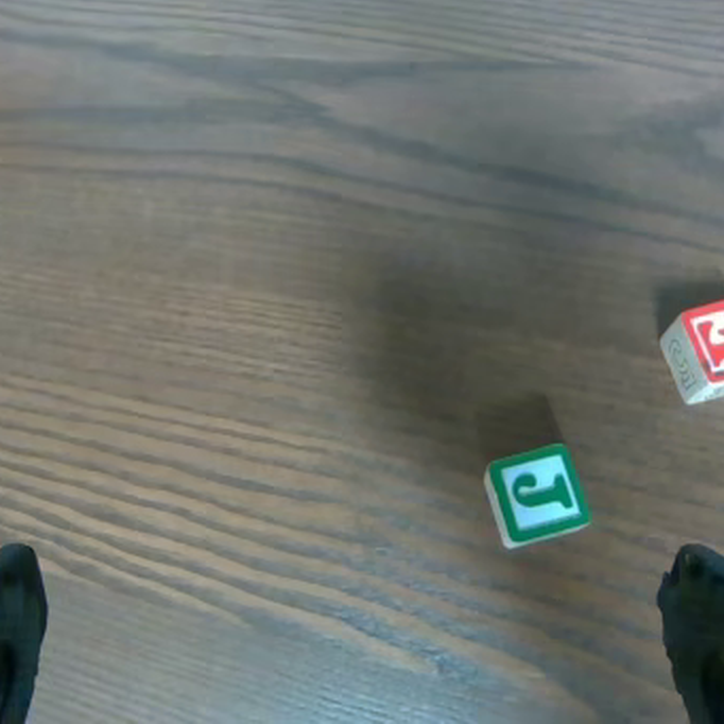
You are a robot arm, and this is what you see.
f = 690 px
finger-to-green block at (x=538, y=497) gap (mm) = 169
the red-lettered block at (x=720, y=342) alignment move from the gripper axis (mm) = right 141, down 41
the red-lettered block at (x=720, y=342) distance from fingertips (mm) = 217
